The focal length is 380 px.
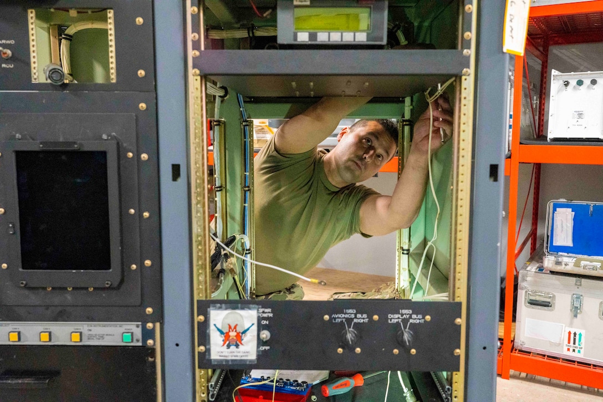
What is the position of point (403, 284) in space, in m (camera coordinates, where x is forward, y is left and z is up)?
(1.32, -0.36, -0.29)

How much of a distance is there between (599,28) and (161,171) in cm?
276

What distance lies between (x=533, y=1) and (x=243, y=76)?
1.75m

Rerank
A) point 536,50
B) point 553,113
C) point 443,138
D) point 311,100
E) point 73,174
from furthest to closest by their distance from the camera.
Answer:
point 536,50 > point 553,113 > point 311,100 > point 443,138 > point 73,174

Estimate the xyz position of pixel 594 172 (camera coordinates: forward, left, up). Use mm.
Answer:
(2508, -1948, 191)

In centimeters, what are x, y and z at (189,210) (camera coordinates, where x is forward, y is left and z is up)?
(78, 23, -2)

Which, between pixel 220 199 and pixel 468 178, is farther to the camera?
pixel 220 199

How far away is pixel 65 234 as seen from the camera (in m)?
0.78

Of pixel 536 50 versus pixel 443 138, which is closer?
pixel 443 138

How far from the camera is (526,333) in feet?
6.57

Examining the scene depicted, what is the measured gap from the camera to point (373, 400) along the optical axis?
1013 mm

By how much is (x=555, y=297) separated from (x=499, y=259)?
1.49 metres

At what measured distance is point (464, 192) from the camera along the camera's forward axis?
0.78 m

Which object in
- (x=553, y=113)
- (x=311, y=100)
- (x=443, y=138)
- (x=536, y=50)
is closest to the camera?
(x=443, y=138)

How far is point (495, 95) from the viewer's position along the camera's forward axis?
749 millimetres

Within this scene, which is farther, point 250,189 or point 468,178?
point 250,189

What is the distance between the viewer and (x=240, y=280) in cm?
129

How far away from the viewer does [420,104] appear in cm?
115

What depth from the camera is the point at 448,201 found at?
994 mm

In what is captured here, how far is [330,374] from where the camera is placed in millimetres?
1114

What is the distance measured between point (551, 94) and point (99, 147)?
2009 millimetres

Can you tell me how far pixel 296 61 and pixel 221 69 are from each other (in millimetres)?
153

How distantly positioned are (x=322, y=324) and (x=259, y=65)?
54cm
